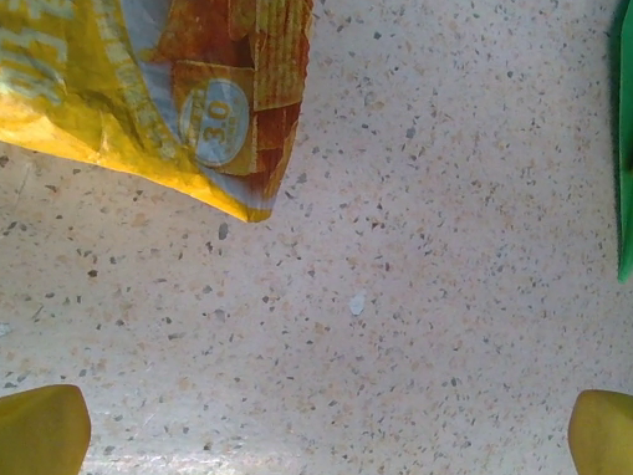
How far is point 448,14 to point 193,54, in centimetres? around 12.9 centimetres
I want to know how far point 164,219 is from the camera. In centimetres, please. around 15.0 centimetres
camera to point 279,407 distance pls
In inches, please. around 7.1 inches
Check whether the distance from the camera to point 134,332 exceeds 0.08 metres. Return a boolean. true
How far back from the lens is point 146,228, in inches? around 5.8 inches
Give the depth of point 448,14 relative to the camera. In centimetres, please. around 19.3 centimetres
